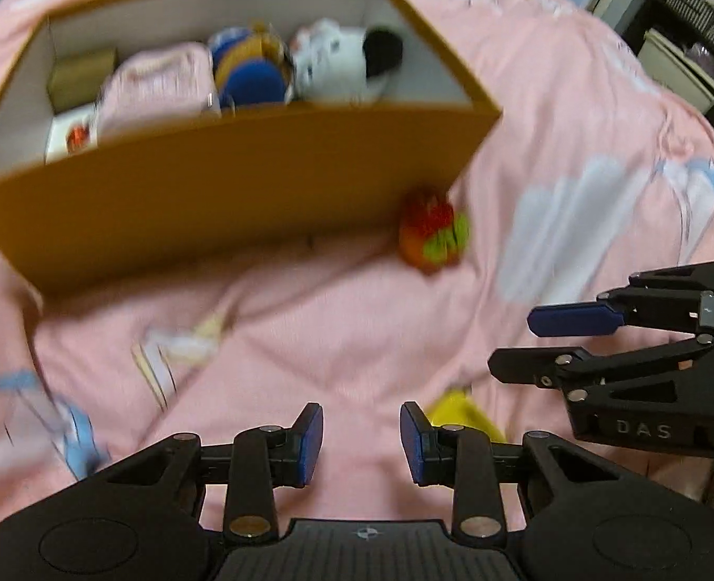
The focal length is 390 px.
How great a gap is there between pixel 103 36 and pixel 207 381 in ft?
1.000

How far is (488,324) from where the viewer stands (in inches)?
10.20

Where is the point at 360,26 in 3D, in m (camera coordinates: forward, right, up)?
(0.325, 0.002, 0.261)

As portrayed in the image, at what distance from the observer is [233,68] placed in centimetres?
23.6

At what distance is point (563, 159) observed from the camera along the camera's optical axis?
248 millimetres

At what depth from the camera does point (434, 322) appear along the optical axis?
0.247 metres

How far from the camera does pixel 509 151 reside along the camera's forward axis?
270mm

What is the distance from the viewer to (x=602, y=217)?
237mm

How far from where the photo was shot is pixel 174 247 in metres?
0.214

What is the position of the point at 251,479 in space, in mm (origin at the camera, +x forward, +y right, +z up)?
(74, -23, -40)

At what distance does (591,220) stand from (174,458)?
277 mm

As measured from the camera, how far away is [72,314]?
0.196 m

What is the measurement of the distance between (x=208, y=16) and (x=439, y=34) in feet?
0.651

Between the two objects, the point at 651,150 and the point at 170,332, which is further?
the point at 651,150

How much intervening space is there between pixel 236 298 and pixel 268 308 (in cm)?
2.1

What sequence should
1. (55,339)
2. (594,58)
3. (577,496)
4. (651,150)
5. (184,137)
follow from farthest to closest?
(594,58), (651,150), (55,339), (184,137), (577,496)

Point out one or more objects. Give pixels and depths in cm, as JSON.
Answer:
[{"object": "bed", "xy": [365, 325], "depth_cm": 23.6}]

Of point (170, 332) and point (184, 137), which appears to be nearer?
point (184, 137)
